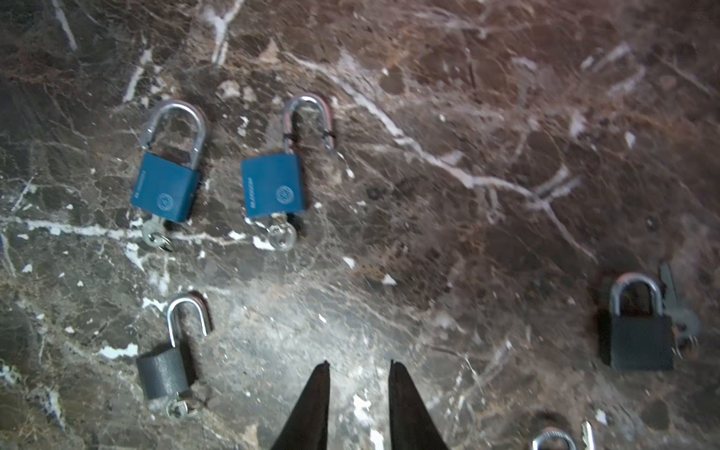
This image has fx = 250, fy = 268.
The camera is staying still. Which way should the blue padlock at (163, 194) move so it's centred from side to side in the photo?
Right
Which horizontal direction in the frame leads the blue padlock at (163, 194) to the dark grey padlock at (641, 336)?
Right
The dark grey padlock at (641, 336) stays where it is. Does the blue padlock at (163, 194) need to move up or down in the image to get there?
Down
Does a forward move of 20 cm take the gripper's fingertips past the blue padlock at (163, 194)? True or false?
True
